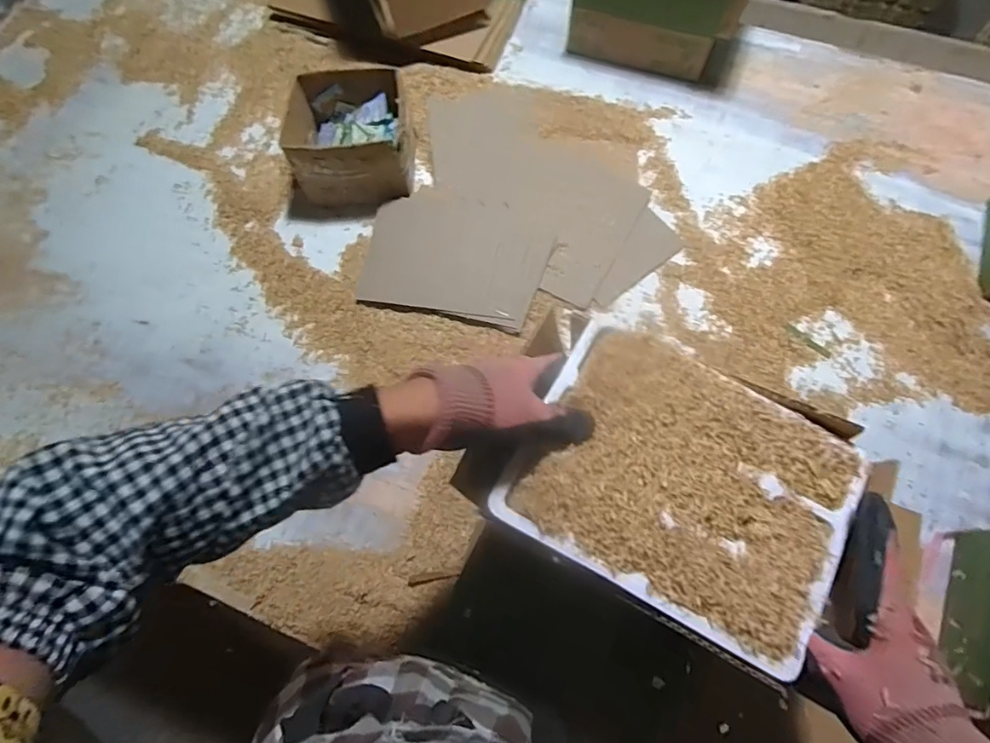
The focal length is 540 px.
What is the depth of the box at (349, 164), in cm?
85.1
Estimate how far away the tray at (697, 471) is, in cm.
39.9
